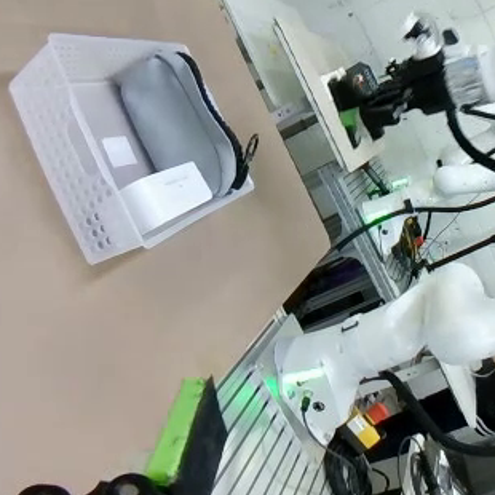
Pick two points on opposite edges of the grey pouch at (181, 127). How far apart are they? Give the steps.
Actual size ~ 10.2 cm
Edge pixels: (148, 155), (213, 101)
Size in pixels = sqrt((213 - 148)**2 + (155 - 101)**2) = 85 px
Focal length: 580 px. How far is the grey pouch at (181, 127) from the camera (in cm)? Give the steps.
Depth = focal length * actual size / size in pixels = 580 * 10.2 / 85 = 69.6 cm
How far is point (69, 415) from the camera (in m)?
0.406
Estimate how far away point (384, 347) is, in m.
0.971
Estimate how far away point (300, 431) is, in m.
0.975
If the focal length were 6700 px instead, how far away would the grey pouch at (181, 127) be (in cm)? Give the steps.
Depth = focal length * actual size / size in pixels = 6700 * 10.2 / 85 = 804.0 cm
